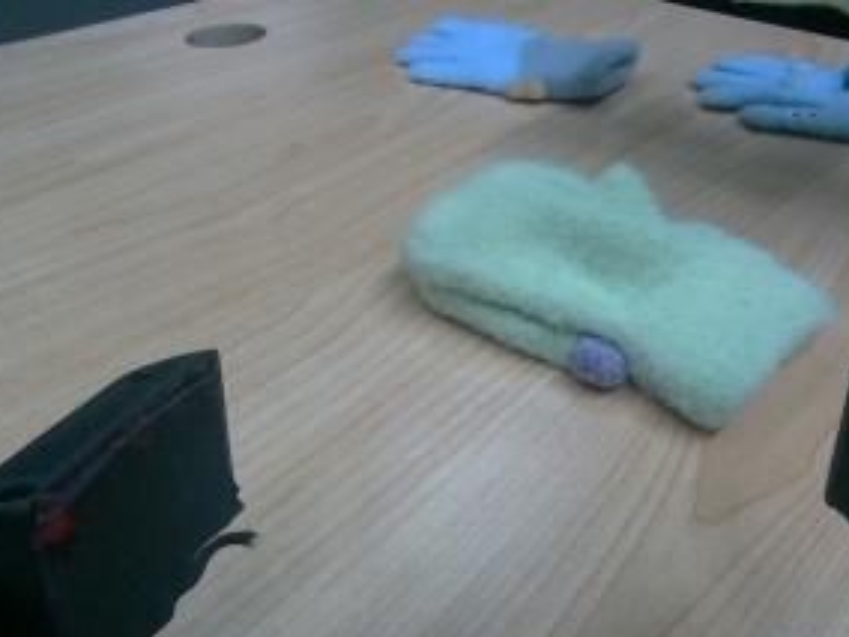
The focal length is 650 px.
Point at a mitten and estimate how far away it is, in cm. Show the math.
Location: (620, 291)
Edge pixels: (444, 197), (784, 360)
Span in the image = sqrt((784 - 444)**2 + (360 - 197)**2) = 377 px
Actual span ~ 10.6 cm
Distance = focal length * actual span / span in the image = 650 * 10.6 / 377 = 18.3 cm
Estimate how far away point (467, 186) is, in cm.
20.0
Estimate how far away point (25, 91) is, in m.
0.339
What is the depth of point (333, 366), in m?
0.182
